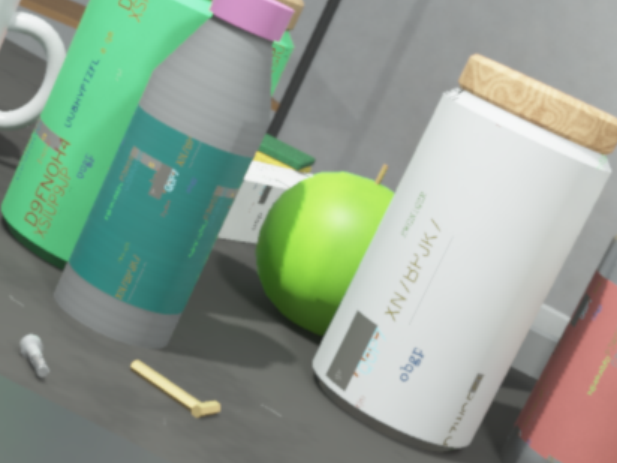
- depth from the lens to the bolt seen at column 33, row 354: 449 mm
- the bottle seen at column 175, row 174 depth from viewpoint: 504 mm
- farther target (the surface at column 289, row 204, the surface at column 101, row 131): the surface at column 289, row 204
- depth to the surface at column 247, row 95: 506 mm
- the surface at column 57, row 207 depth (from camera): 562 mm
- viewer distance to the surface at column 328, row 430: 534 mm
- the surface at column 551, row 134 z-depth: 538 mm
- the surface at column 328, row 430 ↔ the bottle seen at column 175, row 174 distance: 117 mm
